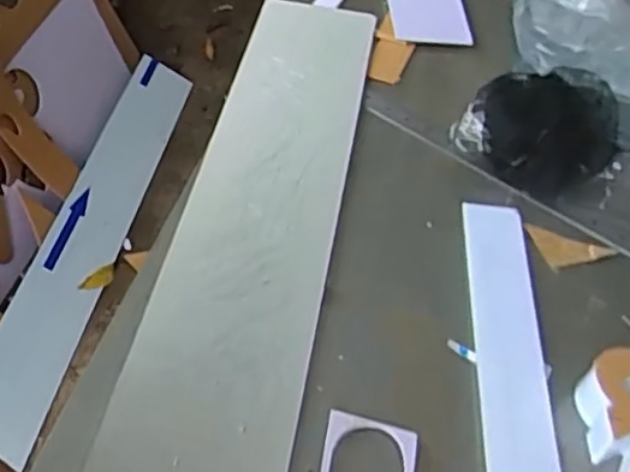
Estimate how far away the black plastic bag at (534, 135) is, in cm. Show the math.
Endpoints: (449, 135), (618, 135)
Actual span ≈ 17.3 cm
Span in the image = 618 - 449 = 169 px
Focal length ≈ 720 px
Distance from the camera = focal length * actual span / span in the image = 720 * 17.3 / 169 = 73.7 cm
